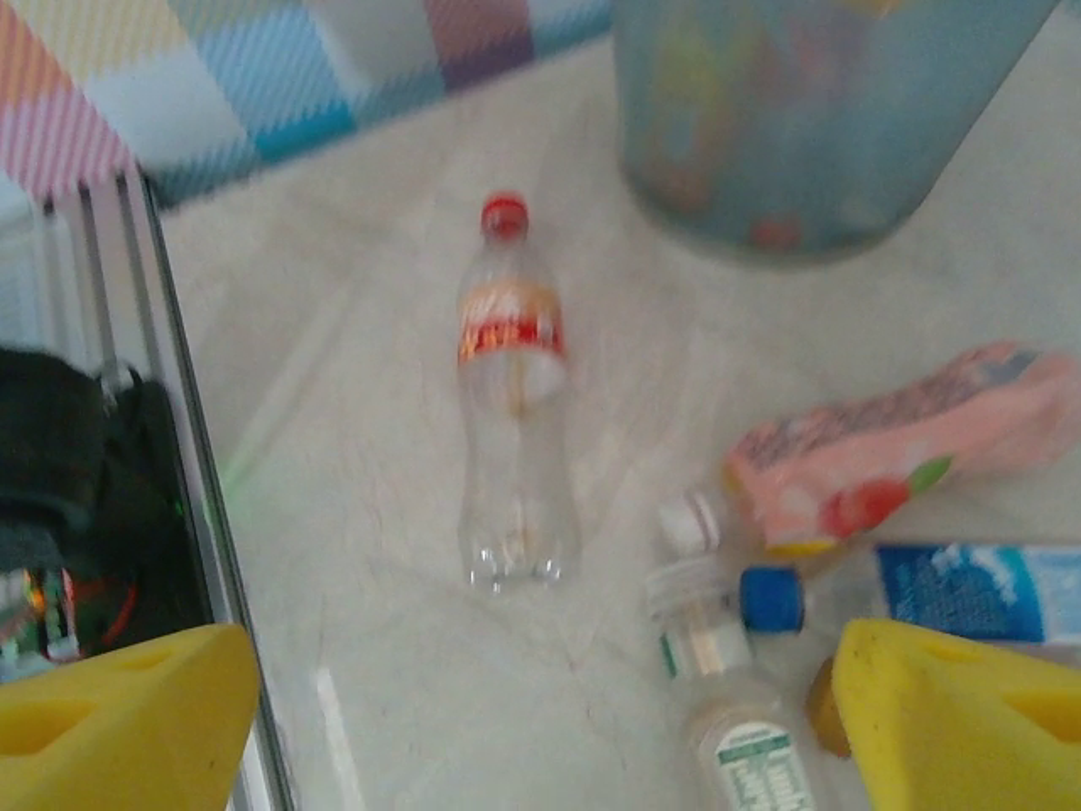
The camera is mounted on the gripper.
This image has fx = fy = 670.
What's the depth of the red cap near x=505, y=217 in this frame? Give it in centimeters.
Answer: about 42 cm
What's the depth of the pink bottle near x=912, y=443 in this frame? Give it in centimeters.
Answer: about 30 cm
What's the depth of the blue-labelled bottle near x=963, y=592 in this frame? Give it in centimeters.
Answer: about 28 cm
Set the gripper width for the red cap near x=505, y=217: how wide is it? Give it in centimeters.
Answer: about 3 cm
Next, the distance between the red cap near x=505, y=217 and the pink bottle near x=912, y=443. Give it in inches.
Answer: about 10 in
